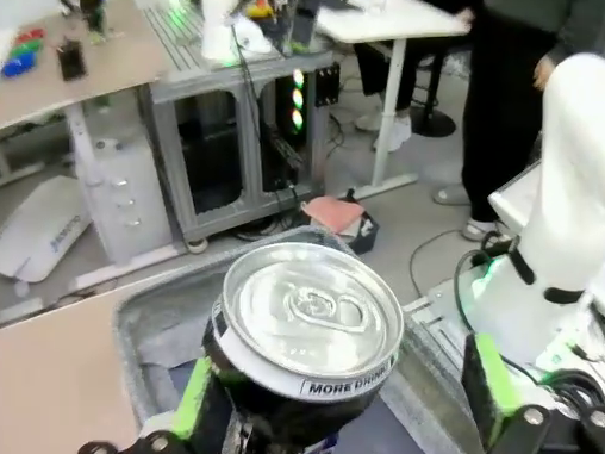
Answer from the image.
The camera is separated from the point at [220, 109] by 192 centimetres.
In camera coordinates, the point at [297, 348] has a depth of 11 centimetres.
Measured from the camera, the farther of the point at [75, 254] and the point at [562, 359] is the point at [75, 254].
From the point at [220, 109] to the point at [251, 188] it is 53 centimetres.
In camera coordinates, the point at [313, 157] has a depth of 163 centimetres.
